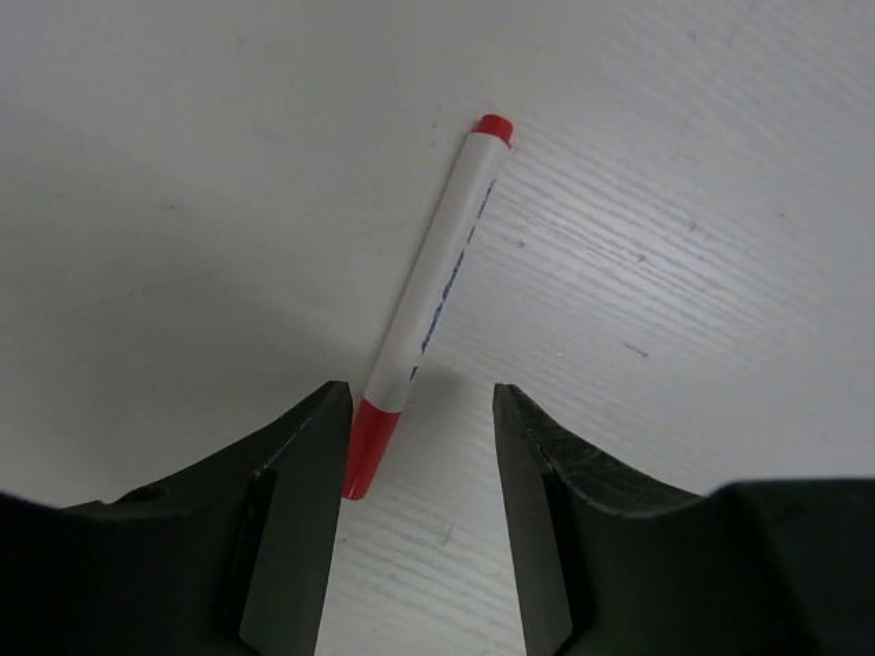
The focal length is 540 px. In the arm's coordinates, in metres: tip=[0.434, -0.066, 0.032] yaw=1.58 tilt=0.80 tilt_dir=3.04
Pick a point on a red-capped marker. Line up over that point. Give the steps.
Red-capped marker: pixel (484, 153)
Spot straight below the gripper: (417, 384)
Gap right in the image ≈ 0.020 m
Gap up in the image ≈ 0.068 m
Image right, in the arm's axes = (cos(yaw), sin(yaw)) = (cos(1.58), sin(1.58)) = (-0.009, 1.000)
Image up, in the arm's axes = (-sin(yaw), cos(yaw)) = (-1.000, -0.009)
Move = gap right × image right + gap up × image up = 0.020 × (-0.009, 1.000) + 0.068 × (-1.000, -0.009) = (-0.068, 0.019) m
New position = tip + move = (0.434, -0.066) + (-0.068, 0.019) = (0.366, -0.047) m
Distance to move = √((-0.068)² + 0.019²) = 0.071 m
Lined up before moving (within 0.02 m)? 0.071 ≥ 0.02, so no
